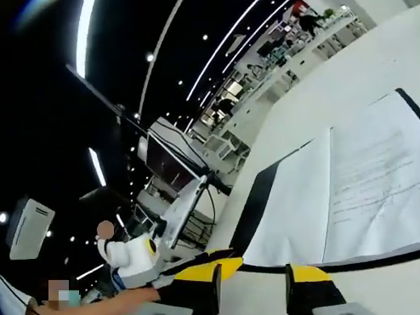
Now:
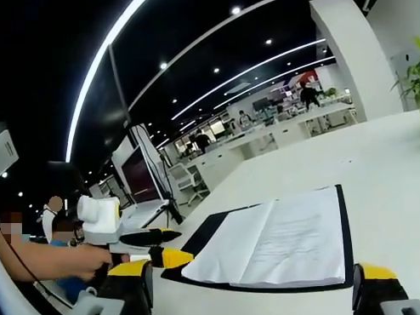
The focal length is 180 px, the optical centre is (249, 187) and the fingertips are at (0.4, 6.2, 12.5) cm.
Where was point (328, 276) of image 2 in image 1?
out of view
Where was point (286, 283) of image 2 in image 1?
[394, 250]
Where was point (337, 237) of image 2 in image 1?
out of view
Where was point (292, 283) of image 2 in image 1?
[401, 248]
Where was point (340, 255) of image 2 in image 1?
out of view
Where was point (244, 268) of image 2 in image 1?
[323, 237]
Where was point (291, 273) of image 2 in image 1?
[397, 232]
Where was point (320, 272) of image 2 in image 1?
out of view
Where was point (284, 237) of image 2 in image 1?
[366, 175]
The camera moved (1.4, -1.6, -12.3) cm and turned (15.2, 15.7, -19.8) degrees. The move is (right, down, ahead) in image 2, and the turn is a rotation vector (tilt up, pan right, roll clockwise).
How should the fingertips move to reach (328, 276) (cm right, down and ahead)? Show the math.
Match in image 1: out of view, so can't triangulate
Depth: about 22.6 cm
Right of the camera: about 11.7 cm
Down from the camera: about 13.2 cm
Offset = (right, down, depth) - fingertips = (11.7, 13.2, 22.6) - (0.4, 6.2, 12.5) = (11.3, 7.0, 10.1) cm
Between the fingers? no
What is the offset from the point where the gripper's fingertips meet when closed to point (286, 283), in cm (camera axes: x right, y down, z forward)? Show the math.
Match in image 1: (394, 250)
Lens distortion: too large to triangulate
Depth: about 25.5 cm
Right of the camera: about 5.9 cm
Down from the camera: about 15.2 cm
Offset = (right, down, depth) - fingertips = (5.9, 15.2, 25.5) - (0.4, 6.2, 12.5) = (5.5, 9.0, 13.0) cm
Between the fingers? no
